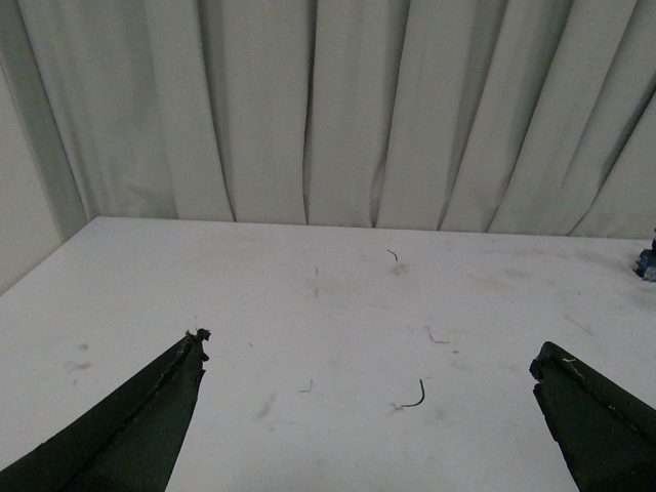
Can you tell how far the point at (303, 172) is from the camera? Round it. Reply in plain English.
Depth: 26 in.

Can you tell how far the point at (457, 369) is from the camera? Round it. Reply in plain English.
Roughly 18 in from the viewpoint.

between the point at (422, 302) and the point at (142, 154) which is further from camera
Reply in plain English.
I think the point at (142, 154).

How much farther than the point at (582, 351) is the point at (369, 145) from the camera? Round it. Reply in plain English.
It's 5 in deeper.

The point at (142, 154) from the point at (457, 369), distance? Round it. Reply in plain English.
Estimated: 22 in.

How far away from the viewer does the point at (269, 261) sit? Round it. Reply in plain English.
Estimated at 24 in.

Based on this photo, what's the distance between the point at (422, 302) and the point at (369, 145)? Round it. Reply in plain English.
They're about 10 in apart.

